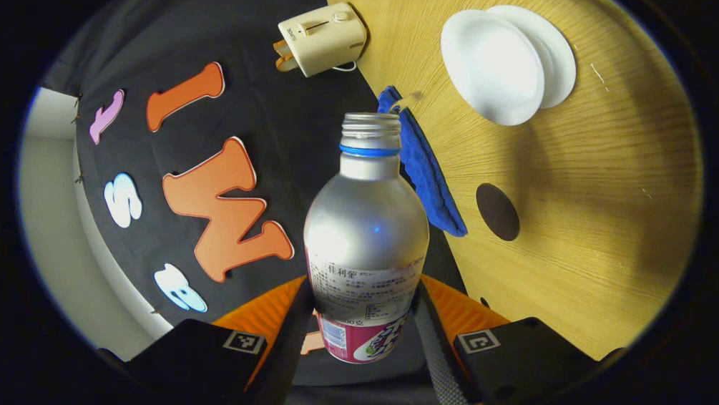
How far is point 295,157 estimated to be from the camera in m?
0.517

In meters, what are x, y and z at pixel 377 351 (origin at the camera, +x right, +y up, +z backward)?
(0.012, -0.112, -0.120)

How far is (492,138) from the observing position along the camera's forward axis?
21.3cm

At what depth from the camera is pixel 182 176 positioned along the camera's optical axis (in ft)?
1.594

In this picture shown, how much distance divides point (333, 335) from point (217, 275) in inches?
23.39

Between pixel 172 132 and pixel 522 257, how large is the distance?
0.871m

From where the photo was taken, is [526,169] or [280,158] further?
[280,158]

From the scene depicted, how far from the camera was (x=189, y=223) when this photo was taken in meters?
0.515

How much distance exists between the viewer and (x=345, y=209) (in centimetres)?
8.9

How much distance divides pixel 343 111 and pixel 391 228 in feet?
1.687

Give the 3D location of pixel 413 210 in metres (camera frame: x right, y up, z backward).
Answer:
(0.022, -0.004, -0.094)

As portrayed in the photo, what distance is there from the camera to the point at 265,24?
0.395 metres

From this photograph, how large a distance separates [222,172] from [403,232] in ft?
1.812

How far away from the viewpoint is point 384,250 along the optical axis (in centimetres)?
8.5

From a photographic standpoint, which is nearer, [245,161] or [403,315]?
[403,315]

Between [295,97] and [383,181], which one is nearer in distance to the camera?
[383,181]

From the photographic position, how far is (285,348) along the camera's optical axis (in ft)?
0.237

